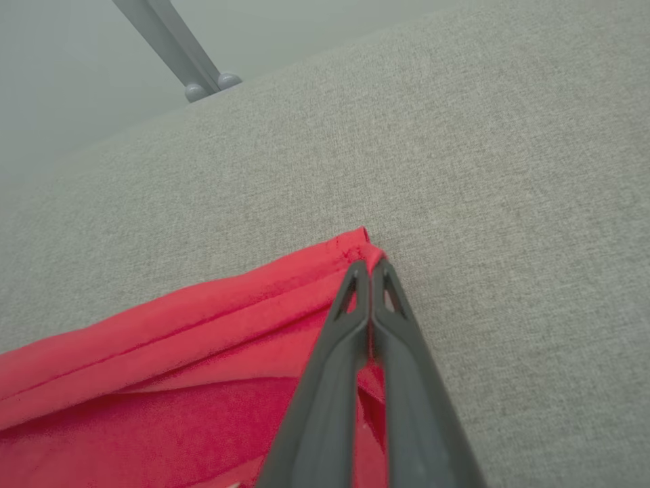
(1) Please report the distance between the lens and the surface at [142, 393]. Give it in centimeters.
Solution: I'd say 16.6 centimeters.
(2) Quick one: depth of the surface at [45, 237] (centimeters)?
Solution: 27.9 centimeters, roughly.
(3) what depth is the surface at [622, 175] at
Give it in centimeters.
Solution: 14.6 centimeters.
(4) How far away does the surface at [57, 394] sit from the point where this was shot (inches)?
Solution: The depth is 6.4 inches.
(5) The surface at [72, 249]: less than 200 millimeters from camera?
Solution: no
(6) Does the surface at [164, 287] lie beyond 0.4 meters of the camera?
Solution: no
